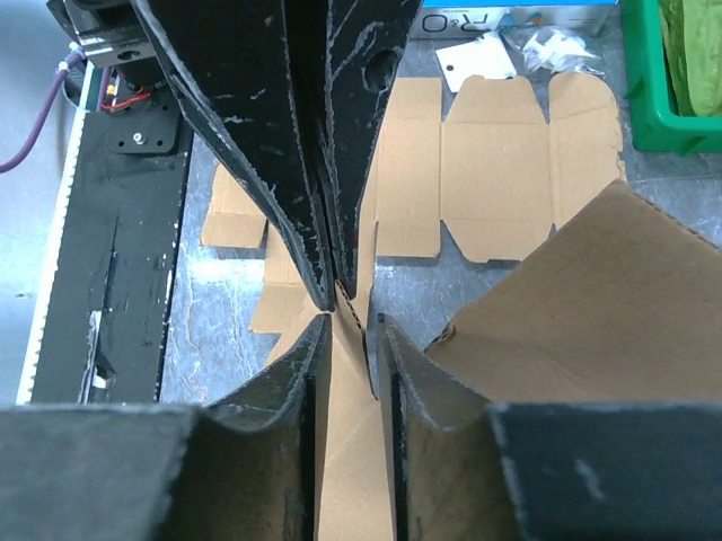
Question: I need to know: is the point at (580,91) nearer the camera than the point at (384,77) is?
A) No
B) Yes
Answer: A

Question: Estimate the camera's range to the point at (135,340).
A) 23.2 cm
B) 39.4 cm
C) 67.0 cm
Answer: B

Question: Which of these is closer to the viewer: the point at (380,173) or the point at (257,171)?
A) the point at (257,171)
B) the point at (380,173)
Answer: A

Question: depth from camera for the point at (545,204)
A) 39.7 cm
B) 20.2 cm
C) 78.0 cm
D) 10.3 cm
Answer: A

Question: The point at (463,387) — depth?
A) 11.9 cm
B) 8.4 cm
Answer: B

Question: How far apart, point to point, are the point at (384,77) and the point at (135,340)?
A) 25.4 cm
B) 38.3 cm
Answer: B

